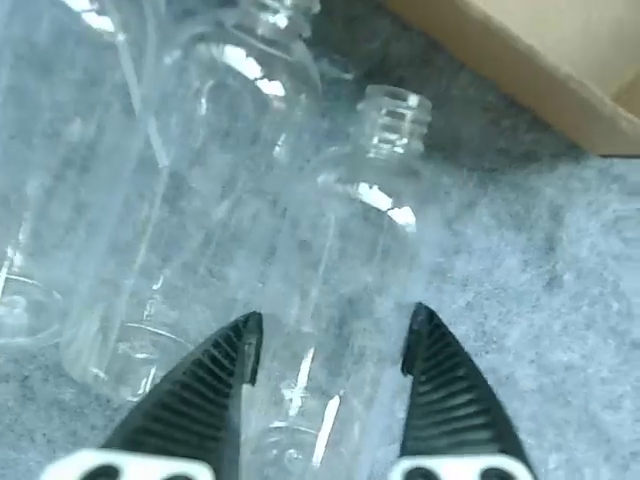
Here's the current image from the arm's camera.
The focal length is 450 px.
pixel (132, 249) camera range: 14.0 cm
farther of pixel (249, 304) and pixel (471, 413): Pixel (249, 304)
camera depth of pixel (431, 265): 13.9 cm
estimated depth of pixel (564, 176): 13.3 cm
